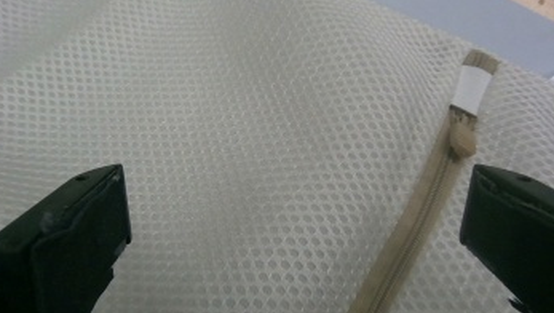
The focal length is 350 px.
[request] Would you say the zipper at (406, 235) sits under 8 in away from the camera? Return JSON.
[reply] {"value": true}
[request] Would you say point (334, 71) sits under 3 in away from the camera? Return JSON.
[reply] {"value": false}
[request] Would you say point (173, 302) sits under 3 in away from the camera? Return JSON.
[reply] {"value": false}
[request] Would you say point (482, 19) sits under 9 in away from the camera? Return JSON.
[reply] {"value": true}
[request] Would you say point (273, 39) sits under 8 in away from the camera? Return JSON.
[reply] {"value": true}
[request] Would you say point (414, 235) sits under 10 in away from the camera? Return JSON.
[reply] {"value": true}
